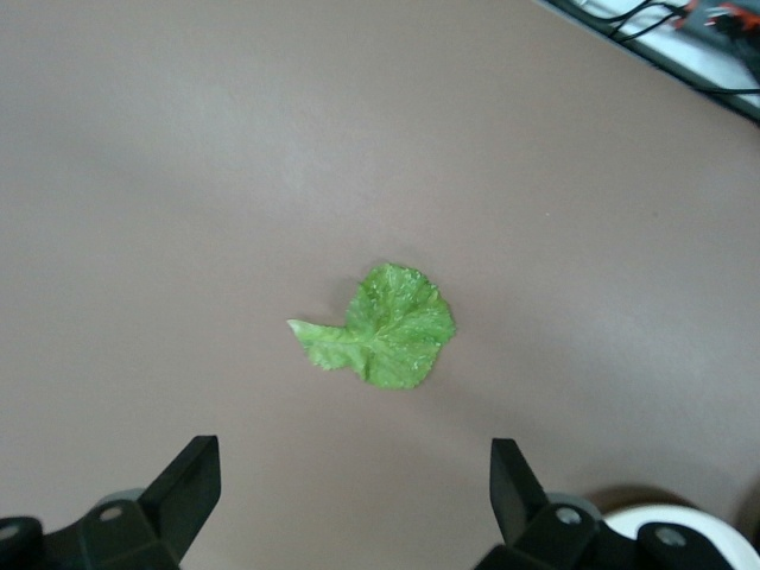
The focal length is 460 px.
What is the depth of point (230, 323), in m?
0.495
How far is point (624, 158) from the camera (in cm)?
45.5
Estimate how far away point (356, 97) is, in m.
0.461
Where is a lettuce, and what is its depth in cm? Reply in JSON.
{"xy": [385, 325], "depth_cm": 48.1}
